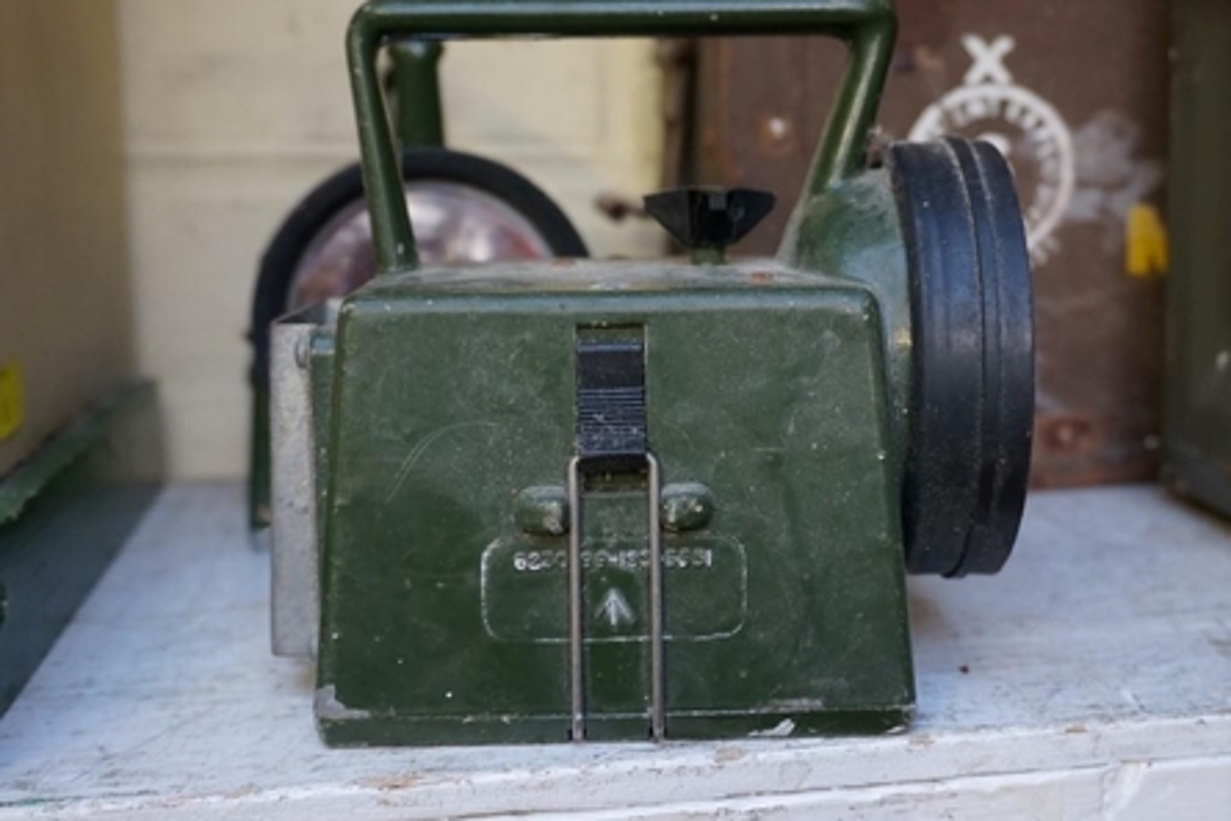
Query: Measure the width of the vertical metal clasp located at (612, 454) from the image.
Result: 0.022 m
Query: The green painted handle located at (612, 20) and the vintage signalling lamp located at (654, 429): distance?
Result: 0.123 m
